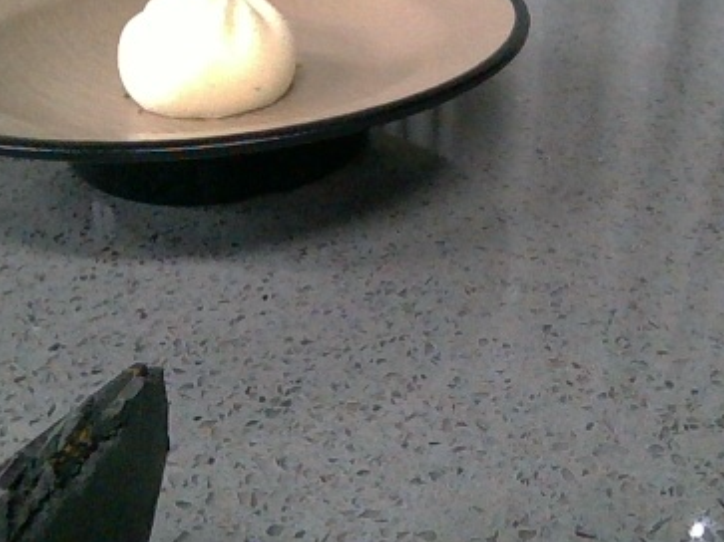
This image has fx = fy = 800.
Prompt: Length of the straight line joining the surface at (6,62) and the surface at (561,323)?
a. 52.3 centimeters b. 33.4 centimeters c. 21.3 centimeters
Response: c. 21.3 centimeters

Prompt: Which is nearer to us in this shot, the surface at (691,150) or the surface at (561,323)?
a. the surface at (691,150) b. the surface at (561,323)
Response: b. the surface at (561,323)

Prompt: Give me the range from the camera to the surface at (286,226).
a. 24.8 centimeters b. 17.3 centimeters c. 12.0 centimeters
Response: a. 24.8 centimeters

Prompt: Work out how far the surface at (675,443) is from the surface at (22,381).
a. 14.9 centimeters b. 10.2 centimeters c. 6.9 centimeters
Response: a. 14.9 centimeters

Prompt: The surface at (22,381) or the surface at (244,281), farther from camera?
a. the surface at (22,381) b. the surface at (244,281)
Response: b. the surface at (244,281)

